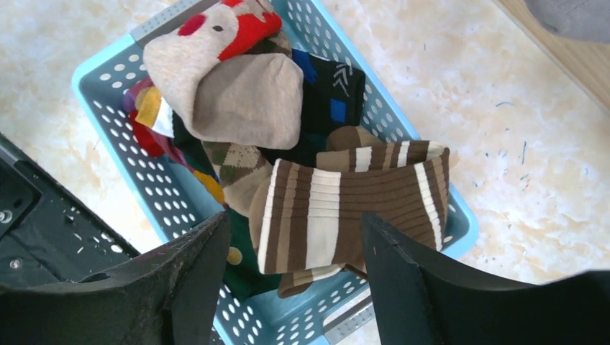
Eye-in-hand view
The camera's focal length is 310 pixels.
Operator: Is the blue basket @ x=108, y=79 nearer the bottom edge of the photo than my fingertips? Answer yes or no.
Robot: no
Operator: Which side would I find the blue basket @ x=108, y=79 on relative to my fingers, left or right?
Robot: left
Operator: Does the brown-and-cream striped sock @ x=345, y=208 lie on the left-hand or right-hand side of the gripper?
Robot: right
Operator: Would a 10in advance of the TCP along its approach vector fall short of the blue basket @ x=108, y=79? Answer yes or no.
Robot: no
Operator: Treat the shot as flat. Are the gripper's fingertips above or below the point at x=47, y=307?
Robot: above
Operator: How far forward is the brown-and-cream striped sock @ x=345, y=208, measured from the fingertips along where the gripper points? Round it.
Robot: 2in
